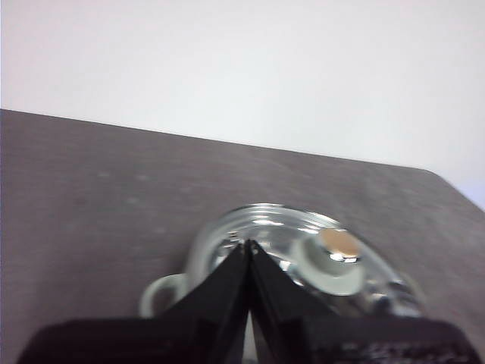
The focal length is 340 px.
wrist-cam gripper alignment to the lid near (303, 258) - 5 cm right, 10 cm down.
tool tip to the lid near (303, 258) along axis - 15 cm.
